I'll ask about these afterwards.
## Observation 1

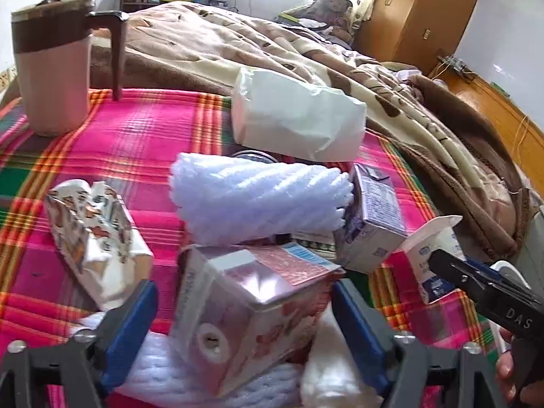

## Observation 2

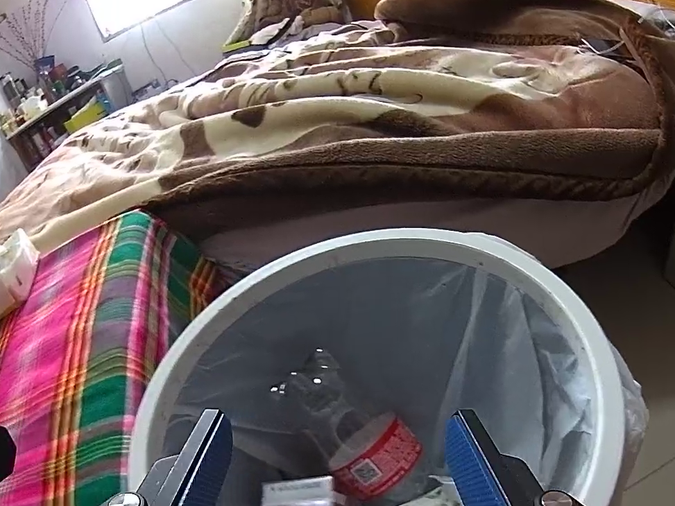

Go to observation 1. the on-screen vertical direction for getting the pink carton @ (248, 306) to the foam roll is up
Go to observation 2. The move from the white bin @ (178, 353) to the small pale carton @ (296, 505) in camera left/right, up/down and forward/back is 0.069 m to the right, 0.095 m down and 0.002 m forward.
